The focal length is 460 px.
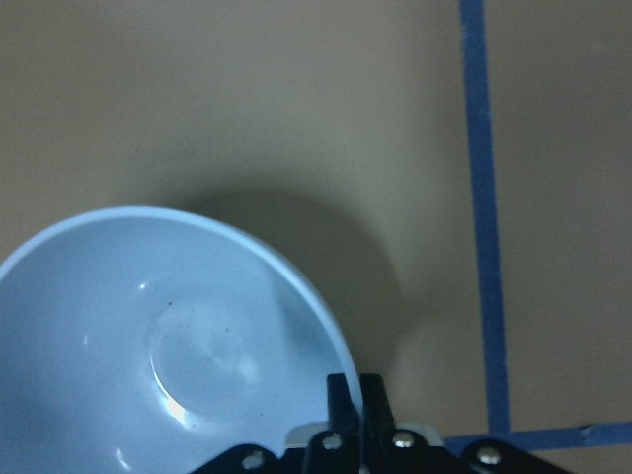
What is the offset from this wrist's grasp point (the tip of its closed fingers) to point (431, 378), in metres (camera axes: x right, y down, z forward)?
(0.039, 0.007, 0.050)

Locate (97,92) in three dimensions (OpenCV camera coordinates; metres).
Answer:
(-0.101, -0.067, 0.208)

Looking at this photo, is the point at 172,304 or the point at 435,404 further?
the point at 435,404

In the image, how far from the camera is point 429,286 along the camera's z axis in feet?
0.67

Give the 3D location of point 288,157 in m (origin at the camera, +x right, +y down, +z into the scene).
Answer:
(-0.013, -0.036, 0.204)

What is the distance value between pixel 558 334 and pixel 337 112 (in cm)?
13.9

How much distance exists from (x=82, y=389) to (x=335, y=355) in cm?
9.9

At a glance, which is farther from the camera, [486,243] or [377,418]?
[486,243]

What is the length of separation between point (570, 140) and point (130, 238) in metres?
0.18

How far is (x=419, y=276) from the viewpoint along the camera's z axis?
0.673 feet

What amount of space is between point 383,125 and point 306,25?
0.178 ft

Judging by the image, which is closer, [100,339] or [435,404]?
[100,339]

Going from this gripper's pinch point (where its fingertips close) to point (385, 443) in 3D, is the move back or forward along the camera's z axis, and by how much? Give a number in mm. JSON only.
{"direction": "back", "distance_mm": 48}

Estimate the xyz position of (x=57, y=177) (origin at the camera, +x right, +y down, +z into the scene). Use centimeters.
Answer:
(-12.2, -2.9, 21.4)

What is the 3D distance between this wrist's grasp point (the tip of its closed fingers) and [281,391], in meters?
0.04

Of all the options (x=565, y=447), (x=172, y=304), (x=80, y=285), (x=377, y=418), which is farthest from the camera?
(x=565, y=447)

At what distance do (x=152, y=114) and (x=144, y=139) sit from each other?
1.2 centimetres

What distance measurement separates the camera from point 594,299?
201mm

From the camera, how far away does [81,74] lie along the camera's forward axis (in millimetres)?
208

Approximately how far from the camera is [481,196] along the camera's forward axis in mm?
199

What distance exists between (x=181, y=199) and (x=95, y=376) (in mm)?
82

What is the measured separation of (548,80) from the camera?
19.2 centimetres

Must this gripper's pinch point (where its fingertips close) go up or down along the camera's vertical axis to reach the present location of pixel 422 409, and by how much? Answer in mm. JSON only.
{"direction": "down", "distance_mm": 22}

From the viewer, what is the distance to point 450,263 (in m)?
0.20

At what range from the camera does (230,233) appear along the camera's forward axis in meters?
0.14

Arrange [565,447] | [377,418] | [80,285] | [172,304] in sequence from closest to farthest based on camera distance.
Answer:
1. [377,418]
2. [80,285]
3. [172,304]
4. [565,447]

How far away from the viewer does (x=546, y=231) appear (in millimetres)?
199
